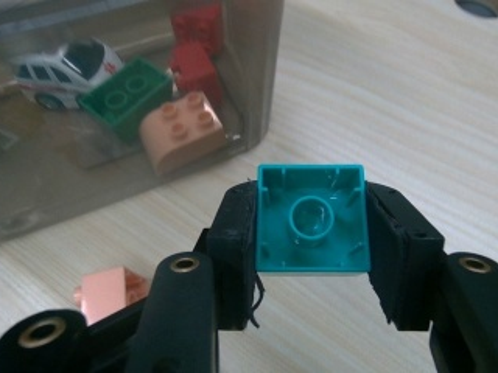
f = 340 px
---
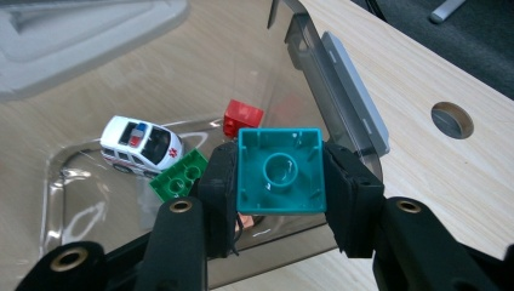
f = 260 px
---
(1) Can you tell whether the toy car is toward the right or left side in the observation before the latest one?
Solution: left
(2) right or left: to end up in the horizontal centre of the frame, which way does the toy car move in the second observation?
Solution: right
